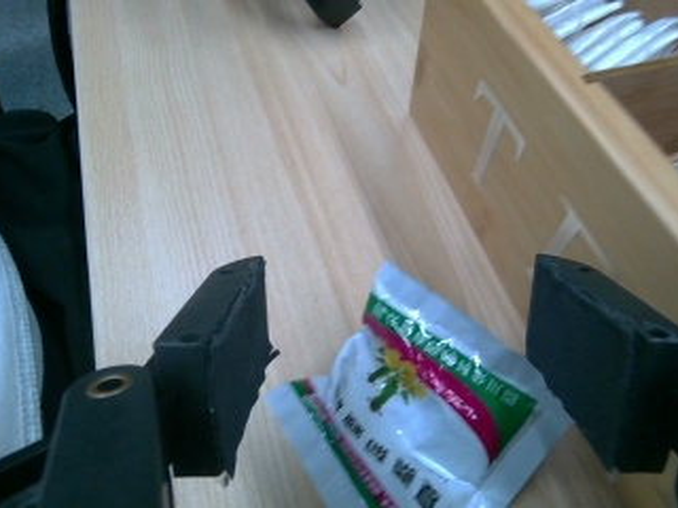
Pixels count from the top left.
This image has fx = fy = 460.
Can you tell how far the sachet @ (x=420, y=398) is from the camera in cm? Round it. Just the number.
13
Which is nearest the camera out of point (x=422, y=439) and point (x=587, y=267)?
point (x=587, y=267)
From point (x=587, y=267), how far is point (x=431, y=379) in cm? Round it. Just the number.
6
